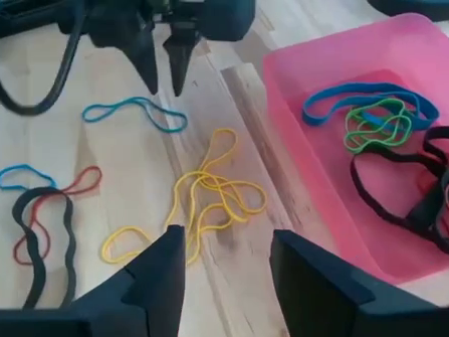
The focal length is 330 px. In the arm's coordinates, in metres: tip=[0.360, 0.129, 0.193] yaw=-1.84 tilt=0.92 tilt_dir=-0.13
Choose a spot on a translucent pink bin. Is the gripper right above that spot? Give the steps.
Translucent pink bin: at (397, 50)
Spot straight below the gripper: (256, 323)
Offset right in the image: about 0.193 m
Offset up in the image: about 0.294 m
Image right, in the arm's axes = (cos(yaw), sin(yaw)) = (cos(-1.84), sin(-1.84)) = (-0.266, -0.964)
Image up, in the arm's axes = (-sin(yaw), cos(yaw)) = (0.964, -0.266)
Move = offset right * image right + offset up * image up = 0.193 * (-0.266, -0.964) + 0.294 * (0.964, -0.266) = (0.232, -0.264) m
New position = tip + move = (0.360, 0.129) + (0.232, -0.264) = (0.592, -0.135) m
Distance to move = sqrt(0.232^2 + (-0.264)^2) = 0.351 m
Lined up (within 0.02 m)? 0.351 >= 0.02, so no
